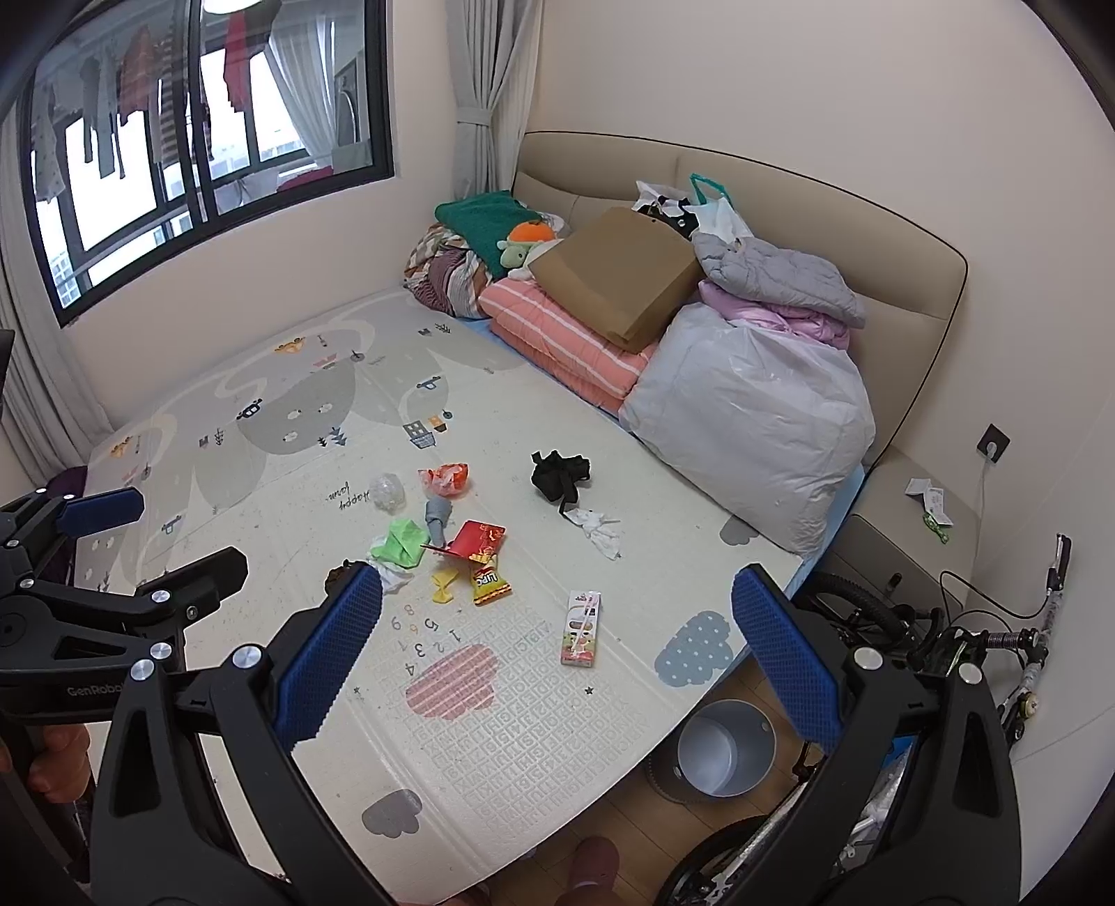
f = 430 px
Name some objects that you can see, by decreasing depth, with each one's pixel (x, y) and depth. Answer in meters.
1. pink striped quilt: [523, 311]; 1.140 m
2. pink striped quilt: [589, 392]; 1.071 m
3. brown cardboard box: [625, 273]; 0.933 m
4. white plastic bag: [717, 217]; 0.922 m
5. gray trash bin: [725, 748]; 0.836 m
6. black cloth: [555, 476]; 0.827 m
7. white crumpled tissue: [595, 525]; 0.815 m
8. orange plastic wrapper: [449, 480]; 0.814 m
9. clear crumpled plastic bag: [387, 491]; 0.800 m
10. red paper packet: [479, 542]; 0.756 m
11. green crumpled wrapper: [403, 546]; 0.743 m
12. white crumpled tissue: [393, 577]; 0.713 m
13. white plastic bag: [769, 425]; 0.708 m
14. orange plastic wrapper: [488, 585]; 0.697 m

